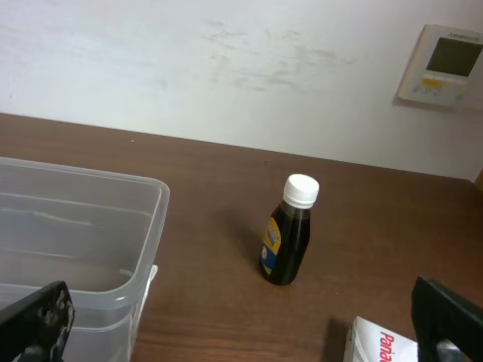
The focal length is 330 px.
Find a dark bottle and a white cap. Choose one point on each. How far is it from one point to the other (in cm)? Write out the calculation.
Dark bottle: pixel (289, 222), depth ≈ 30.5 cm
White cap: pixel (303, 186), depth ≈ 29.4 cm
Gap in the image plane ≈ 3.6 cm
Depth gap = 30.5 − 29.4 = 1.1 cm
Distance = √(gap in the image plane² + depth gap²) = √(3.6² + 1.1²) = 3.8 cm
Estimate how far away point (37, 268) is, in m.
0.30
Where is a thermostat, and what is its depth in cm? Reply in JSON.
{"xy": [448, 66], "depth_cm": 58.7}
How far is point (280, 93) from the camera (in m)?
0.60
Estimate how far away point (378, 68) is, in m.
0.59
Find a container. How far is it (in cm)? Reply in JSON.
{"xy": [23, 224], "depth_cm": 29.6}
